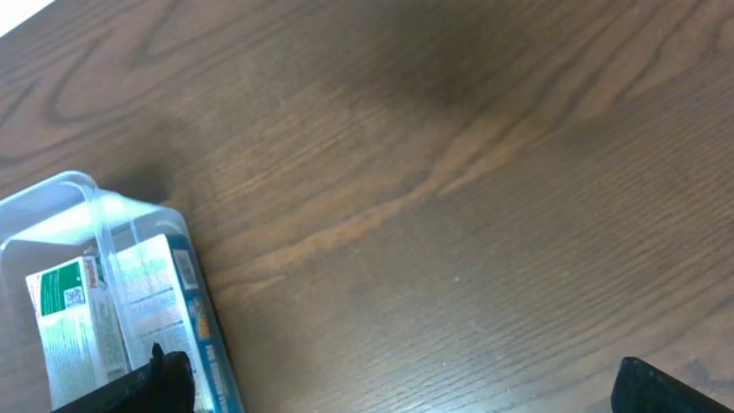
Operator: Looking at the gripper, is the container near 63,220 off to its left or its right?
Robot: Left
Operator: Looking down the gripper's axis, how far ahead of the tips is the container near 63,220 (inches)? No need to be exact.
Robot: 9 in
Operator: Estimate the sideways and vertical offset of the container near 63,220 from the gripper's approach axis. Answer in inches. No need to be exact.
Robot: 10 in left, 2 in down
